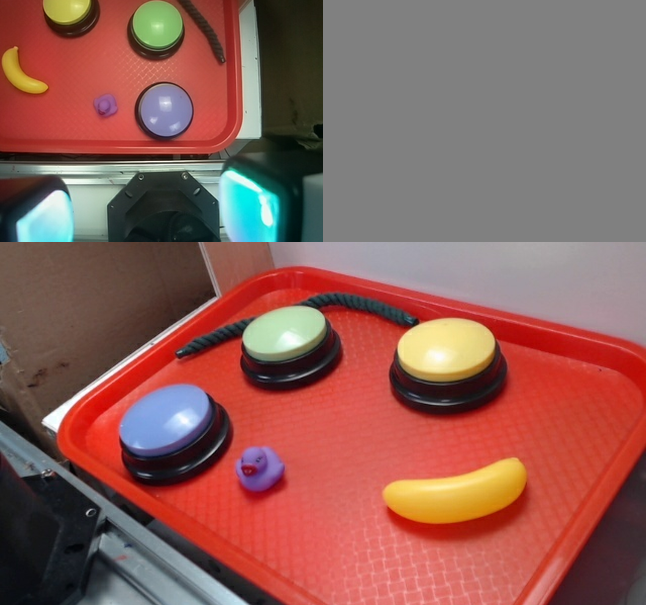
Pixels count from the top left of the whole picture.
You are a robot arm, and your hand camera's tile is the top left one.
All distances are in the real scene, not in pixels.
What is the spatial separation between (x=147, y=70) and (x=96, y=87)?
83 mm

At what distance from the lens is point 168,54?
30.2cm

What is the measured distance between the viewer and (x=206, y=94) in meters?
0.313

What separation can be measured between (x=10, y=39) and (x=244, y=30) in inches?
15.06

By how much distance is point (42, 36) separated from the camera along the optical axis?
292mm

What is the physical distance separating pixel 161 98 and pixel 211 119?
0.293ft

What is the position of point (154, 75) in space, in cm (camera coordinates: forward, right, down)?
(30.5, -1.1, -7.0)

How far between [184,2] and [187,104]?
6.63 inches

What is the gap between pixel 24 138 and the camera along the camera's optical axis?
283mm

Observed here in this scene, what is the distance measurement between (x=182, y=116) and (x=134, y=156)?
0.095 metres

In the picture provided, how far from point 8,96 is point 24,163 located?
10.6cm

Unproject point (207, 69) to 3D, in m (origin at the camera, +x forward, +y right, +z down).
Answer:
(0.315, 0.071, -0.080)

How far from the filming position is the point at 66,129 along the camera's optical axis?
11.41 inches

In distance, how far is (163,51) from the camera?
0.294 meters

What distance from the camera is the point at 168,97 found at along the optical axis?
10.89 inches

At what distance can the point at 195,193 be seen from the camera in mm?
286

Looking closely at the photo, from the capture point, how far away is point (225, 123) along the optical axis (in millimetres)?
316

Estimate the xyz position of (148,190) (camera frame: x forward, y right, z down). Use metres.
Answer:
(0.282, -0.018, 0.097)
